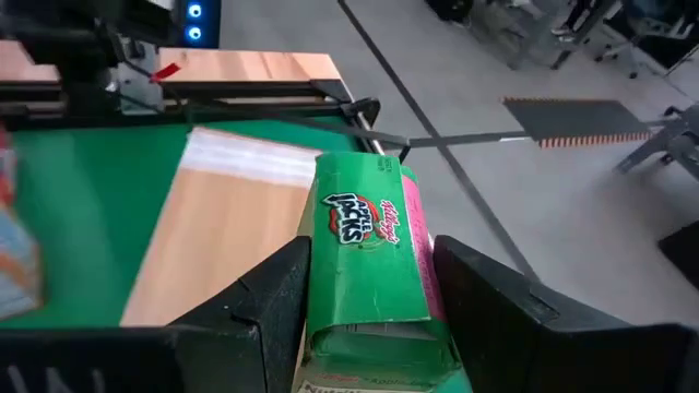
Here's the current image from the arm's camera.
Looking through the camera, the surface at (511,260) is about 1628mm away.
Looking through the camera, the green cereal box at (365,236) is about 99mm away.
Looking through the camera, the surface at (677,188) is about 2426mm away.
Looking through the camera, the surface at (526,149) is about 2228mm away.
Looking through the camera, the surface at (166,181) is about 443mm away.
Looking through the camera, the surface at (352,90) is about 2111mm away.
